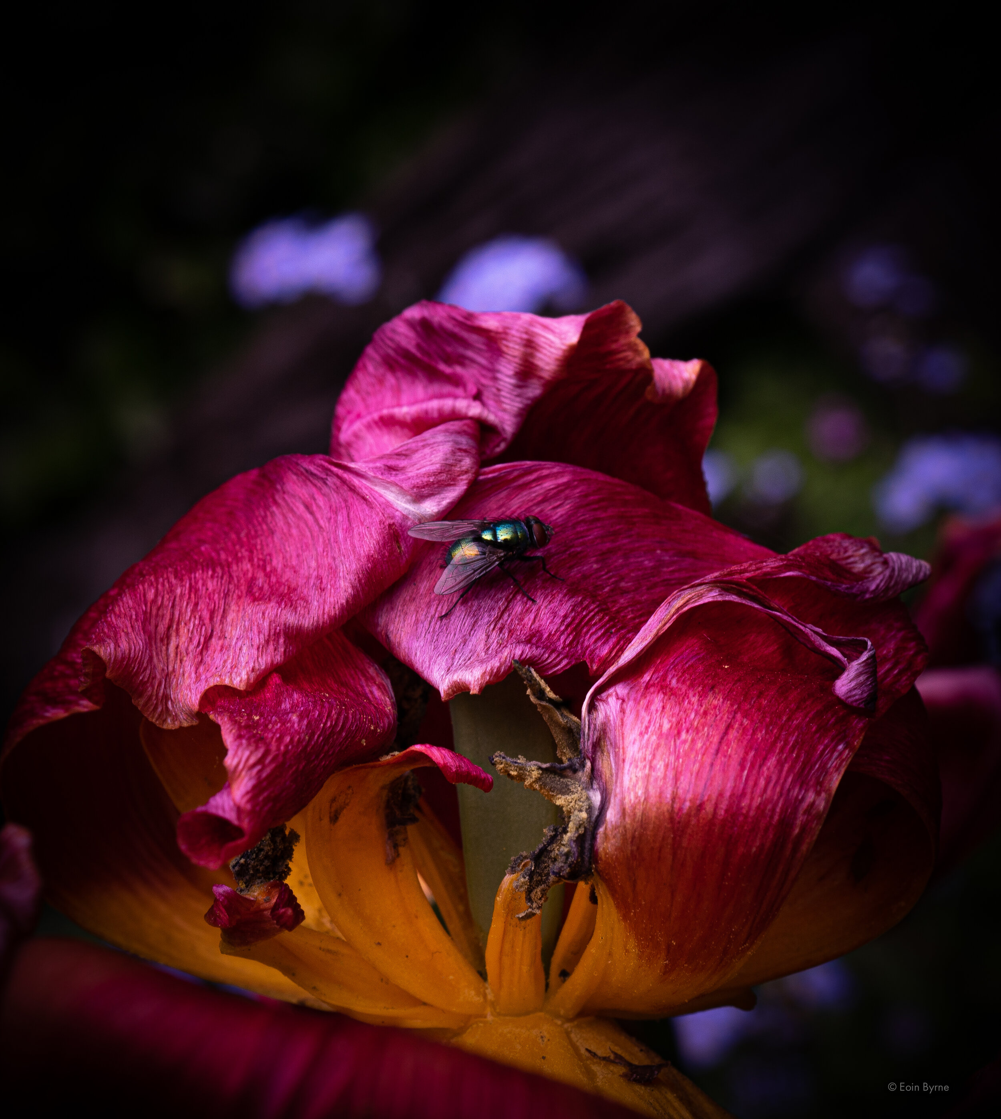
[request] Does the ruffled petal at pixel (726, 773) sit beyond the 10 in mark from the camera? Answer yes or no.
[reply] no
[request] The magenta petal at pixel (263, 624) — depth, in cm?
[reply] The depth is 11.0 cm.
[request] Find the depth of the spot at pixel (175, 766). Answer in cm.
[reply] About 12.2 cm.
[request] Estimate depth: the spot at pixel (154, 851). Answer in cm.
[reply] 12.6 cm.
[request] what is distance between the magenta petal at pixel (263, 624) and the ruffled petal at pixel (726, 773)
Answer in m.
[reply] Roughly 0.037 m in a straight line.
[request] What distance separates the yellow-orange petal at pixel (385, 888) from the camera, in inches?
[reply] 4.8 in or so.
